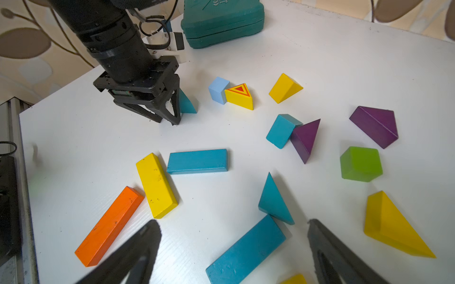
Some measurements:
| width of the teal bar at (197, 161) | 31 millimetres. |
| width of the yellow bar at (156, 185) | 35 millimetres. |
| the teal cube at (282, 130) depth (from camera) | 234 millimetres. |
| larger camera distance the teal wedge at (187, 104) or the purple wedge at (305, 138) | The teal wedge. |
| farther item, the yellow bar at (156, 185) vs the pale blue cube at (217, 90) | The pale blue cube. |
